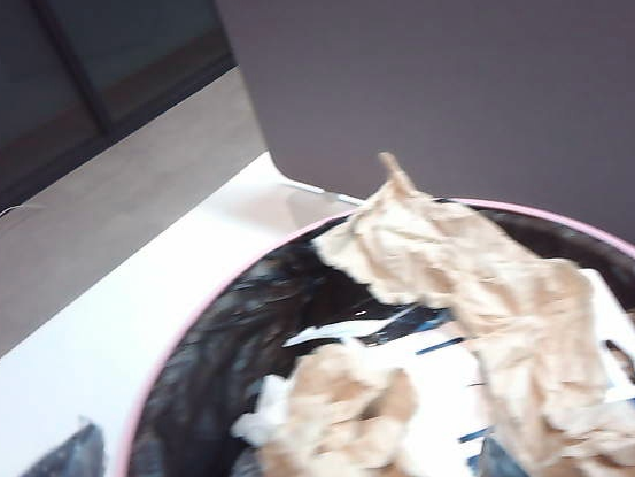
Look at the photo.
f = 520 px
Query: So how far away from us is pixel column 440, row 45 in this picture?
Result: It's 0.480m away.
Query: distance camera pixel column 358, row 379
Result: It's roughly 0.192m from the lens.
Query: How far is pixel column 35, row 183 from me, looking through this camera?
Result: That's 2.679m.
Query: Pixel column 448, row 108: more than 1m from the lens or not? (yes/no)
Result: No.
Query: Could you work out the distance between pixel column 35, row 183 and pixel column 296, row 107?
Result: About 2.442m.
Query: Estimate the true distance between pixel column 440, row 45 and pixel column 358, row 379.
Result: About 0.382m apart.
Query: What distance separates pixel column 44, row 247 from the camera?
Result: It's 2.252m away.
